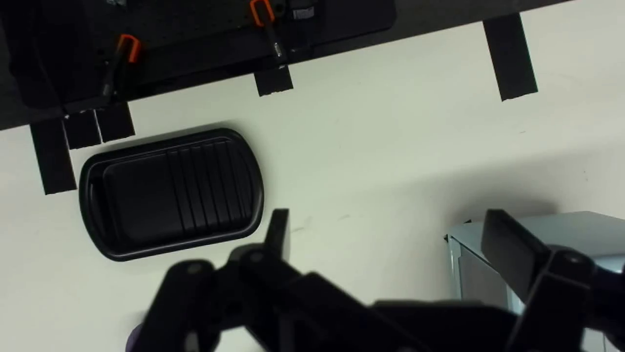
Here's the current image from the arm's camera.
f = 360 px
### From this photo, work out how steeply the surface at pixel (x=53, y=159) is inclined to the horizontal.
Roughly 0 deg.

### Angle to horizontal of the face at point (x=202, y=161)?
Roughly 0 deg.

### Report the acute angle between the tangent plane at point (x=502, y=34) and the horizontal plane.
Roughly 0 deg.

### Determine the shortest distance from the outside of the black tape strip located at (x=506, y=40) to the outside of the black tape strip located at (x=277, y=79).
Roughly 27 cm.

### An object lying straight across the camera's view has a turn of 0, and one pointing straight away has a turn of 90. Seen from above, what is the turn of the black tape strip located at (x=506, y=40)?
Roughly 74 deg.

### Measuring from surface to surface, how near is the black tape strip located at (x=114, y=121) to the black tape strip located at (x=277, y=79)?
Roughly 19 cm.

